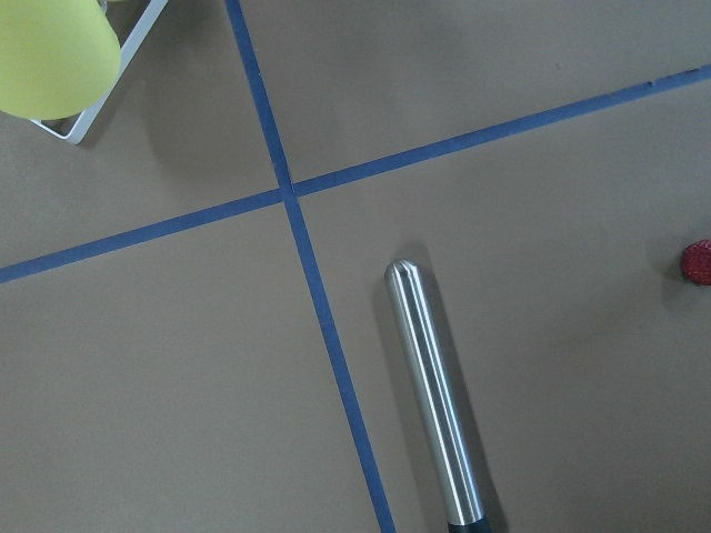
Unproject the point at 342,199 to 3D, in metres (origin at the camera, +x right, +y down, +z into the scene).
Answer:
(-0.009, -0.048, 0.354)

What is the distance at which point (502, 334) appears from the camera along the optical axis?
13.95 inches

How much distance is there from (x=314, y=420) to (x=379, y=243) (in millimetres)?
128

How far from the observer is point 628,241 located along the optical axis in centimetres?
35.8

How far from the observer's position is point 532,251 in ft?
1.168

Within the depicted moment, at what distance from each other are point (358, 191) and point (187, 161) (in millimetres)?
118

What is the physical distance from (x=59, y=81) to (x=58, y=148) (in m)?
0.110

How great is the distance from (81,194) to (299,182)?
0.485 ft

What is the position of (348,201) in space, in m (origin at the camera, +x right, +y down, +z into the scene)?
(-0.005, -0.047, 0.354)

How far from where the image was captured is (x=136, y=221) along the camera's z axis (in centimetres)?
35.1

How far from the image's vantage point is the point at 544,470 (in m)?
0.353

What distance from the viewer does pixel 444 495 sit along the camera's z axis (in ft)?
1.113

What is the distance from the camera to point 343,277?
35.3cm

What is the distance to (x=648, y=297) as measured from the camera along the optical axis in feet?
1.171

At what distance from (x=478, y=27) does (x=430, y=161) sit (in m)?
0.100

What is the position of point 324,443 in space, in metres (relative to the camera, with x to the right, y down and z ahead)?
(-0.021, 0.118, 0.350)

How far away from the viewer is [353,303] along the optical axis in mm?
353

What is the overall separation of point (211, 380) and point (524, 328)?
0.216 metres
